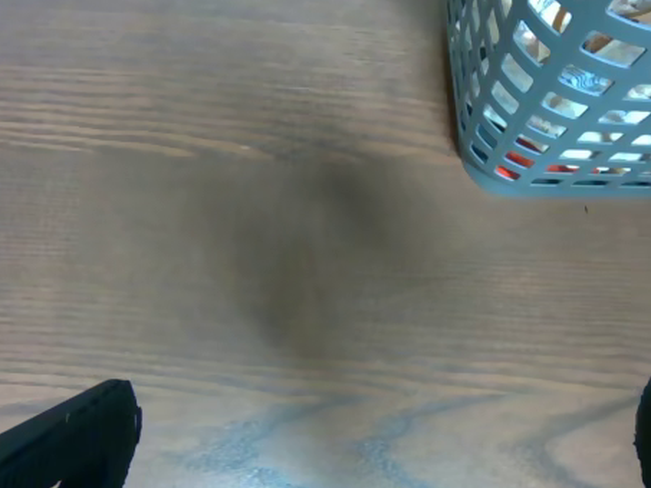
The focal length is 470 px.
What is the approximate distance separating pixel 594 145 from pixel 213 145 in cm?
27.6

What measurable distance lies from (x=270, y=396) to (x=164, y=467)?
0.256 feet

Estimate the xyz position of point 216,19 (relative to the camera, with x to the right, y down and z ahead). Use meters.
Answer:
(-0.098, -0.203, 0.427)

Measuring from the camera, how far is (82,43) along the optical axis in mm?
416

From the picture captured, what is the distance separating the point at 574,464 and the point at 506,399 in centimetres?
6.0

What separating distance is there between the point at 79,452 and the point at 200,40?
1.330 feet

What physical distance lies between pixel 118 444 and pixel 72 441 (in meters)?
0.016

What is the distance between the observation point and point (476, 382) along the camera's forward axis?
1.054 ft

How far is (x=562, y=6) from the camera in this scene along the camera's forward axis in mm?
195

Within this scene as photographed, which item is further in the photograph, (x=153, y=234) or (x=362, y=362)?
(x=153, y=234)

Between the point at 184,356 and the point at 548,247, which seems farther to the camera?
the point at 548,247

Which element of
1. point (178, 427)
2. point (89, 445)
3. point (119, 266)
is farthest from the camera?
point (119, 266)

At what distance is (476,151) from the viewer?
33.0 cm

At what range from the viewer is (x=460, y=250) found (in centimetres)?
35.4

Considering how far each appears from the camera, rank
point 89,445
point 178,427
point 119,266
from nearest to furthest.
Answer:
point 89,445 < point 178,427 < point 119,266

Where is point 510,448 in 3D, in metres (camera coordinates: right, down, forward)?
(0.126, 0.139, 0.307)

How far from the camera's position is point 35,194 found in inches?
14.47

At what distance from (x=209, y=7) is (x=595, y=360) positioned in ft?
1.444

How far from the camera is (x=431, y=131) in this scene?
0.390 meters

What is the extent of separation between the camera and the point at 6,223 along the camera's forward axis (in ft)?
1.180

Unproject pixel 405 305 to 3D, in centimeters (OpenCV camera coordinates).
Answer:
(6.0, 4.5, 34.0)

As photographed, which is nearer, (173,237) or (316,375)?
(316,375)

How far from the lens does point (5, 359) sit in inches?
12.85
